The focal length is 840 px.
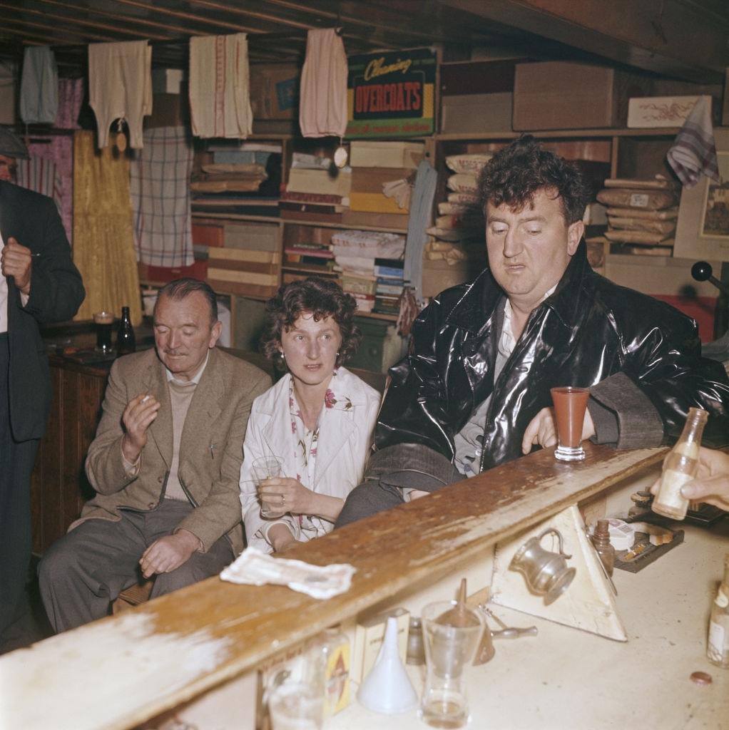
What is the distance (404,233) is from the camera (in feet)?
19.4

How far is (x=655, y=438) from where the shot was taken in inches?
81.8

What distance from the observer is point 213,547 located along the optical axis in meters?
3.06

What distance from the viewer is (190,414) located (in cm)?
322

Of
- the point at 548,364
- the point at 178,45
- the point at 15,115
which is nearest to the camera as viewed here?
the point at 548,364

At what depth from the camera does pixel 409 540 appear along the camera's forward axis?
138cm

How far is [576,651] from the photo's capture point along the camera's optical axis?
5.74ft

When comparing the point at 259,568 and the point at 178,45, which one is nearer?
the point at 259,568

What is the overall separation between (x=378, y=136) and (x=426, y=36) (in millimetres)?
726

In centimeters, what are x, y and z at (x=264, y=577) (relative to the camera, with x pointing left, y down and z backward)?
(15, 31, -121)

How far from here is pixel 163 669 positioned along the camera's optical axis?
97cm

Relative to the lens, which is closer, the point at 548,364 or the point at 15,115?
the point at 548,364

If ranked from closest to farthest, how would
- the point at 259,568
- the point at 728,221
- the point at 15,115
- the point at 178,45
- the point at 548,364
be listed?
the point at 259,568 → the point at 548,364 → the point at 728,221 → the point at 178,45 → the point at 15,115

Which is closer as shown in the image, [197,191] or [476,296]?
[476,296]

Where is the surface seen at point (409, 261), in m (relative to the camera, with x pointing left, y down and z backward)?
(-0.31, -0.70, -5.66)

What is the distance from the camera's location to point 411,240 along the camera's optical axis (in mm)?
5641

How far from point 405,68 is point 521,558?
4409mm

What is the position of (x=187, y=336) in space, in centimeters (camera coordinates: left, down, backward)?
(68, -11, -322)

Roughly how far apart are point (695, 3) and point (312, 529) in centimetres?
311

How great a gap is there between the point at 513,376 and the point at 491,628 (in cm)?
81

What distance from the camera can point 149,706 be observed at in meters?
0.90

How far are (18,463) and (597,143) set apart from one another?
3.67 meters

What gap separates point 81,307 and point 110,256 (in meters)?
0.51
